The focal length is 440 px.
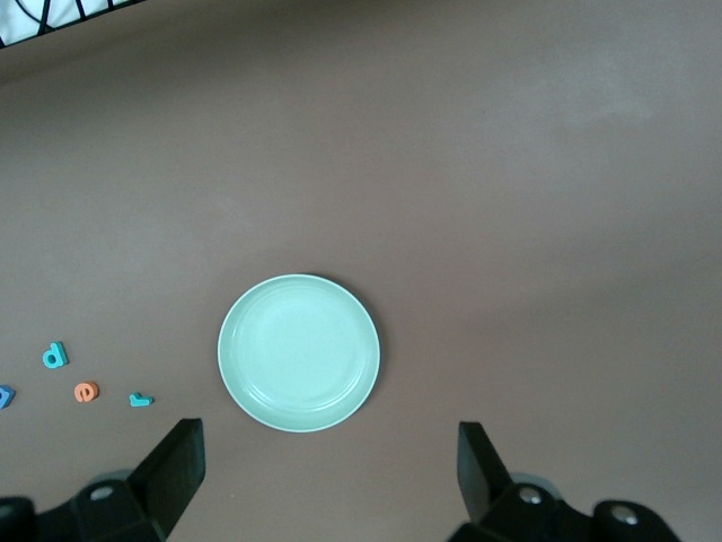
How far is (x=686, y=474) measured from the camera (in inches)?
22.17

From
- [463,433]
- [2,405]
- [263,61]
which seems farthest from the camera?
[2,405]

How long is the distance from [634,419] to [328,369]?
0.40 meters

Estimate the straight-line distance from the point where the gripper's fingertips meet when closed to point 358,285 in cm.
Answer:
38.6

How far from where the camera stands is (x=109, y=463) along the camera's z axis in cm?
57.9

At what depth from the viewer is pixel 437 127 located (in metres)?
0.53

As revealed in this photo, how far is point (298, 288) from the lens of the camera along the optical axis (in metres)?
0.54

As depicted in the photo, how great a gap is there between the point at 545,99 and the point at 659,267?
0.25 metres

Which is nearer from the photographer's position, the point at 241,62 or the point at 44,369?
the point at 241,62

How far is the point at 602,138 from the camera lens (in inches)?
20.59

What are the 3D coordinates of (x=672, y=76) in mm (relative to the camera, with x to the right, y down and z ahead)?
(368, -234, 514)

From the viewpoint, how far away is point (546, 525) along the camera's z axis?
0.313ft

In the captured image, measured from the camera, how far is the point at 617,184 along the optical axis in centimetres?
52.8

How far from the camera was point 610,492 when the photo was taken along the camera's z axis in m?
0.57

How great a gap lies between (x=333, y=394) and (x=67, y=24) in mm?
558

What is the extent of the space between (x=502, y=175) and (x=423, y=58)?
0.555 ft

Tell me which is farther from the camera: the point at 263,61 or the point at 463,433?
the point at 263,61

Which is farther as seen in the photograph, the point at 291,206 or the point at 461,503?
the point at 461,503

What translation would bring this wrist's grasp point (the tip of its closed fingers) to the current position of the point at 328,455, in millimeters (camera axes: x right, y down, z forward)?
(-35, 180, 408)

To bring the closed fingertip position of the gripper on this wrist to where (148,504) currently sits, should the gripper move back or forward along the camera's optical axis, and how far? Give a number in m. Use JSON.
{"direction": "back", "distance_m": 0.051}

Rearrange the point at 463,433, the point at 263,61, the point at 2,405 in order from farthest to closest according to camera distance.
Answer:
1. the point at 2,405
2. the point at 263,61
3. the point at 463,433

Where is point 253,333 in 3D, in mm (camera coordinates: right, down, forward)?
(-139, 77, 550)

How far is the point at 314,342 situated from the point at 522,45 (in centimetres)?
43.9

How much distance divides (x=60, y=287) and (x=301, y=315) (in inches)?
12.35

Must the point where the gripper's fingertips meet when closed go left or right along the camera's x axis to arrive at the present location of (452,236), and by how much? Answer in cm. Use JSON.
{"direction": "right", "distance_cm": 12.1}

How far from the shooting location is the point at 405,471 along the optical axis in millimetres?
572

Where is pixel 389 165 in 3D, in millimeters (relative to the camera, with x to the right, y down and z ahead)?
(32, -130, 531)
